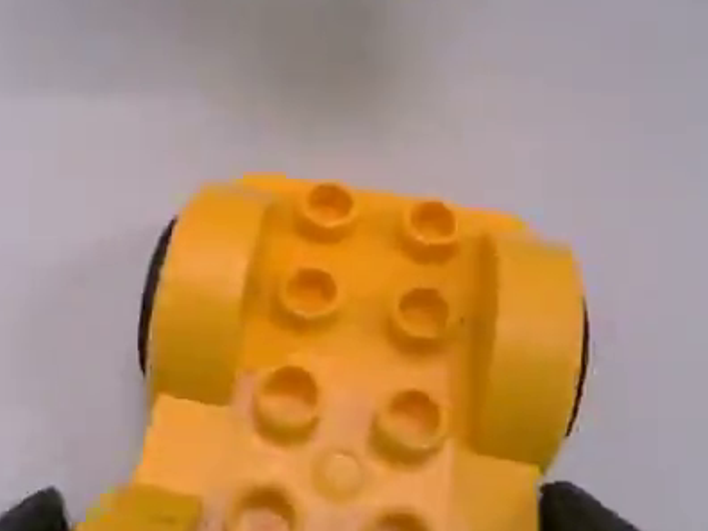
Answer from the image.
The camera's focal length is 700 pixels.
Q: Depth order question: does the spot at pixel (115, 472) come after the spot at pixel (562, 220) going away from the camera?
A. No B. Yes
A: A.
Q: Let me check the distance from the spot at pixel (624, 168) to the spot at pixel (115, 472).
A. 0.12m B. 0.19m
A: A.
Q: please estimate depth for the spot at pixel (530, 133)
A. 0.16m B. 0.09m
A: A.
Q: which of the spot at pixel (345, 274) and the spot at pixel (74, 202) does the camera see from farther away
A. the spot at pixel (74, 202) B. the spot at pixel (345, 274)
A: A.
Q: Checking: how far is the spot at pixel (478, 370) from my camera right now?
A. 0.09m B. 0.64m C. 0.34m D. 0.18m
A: A.
